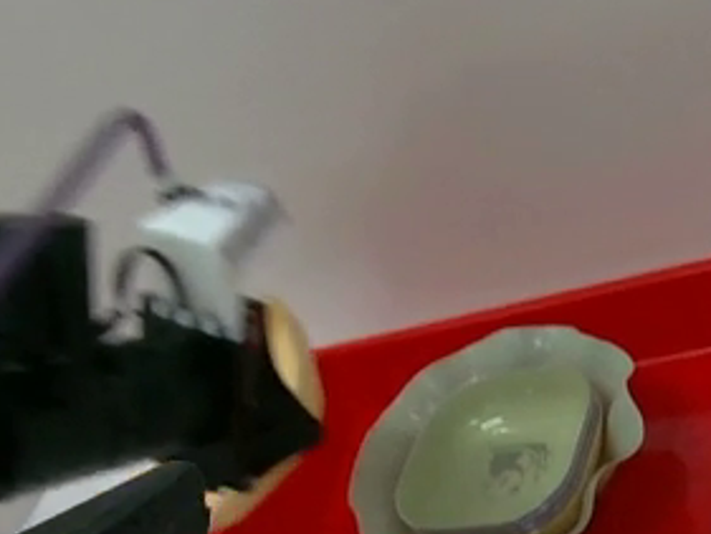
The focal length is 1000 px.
| estimated depth of the spot at pixel (244, 368) (inches) | 19.6 |
| camera depth of the spot at pixel (411, 196) (inches) | 32.4 |
| the spot at pixel (649, 292) camera distance (inches) | 28.3 |
| the spot at pixel (611, 213) observed depth (inches) | 30.7 |
| lens-to-spot at pixel (595, 459) distance (inches) | 25.3 |
| depth of the spot at pixel (676, 464) (inches) | 26.1 |
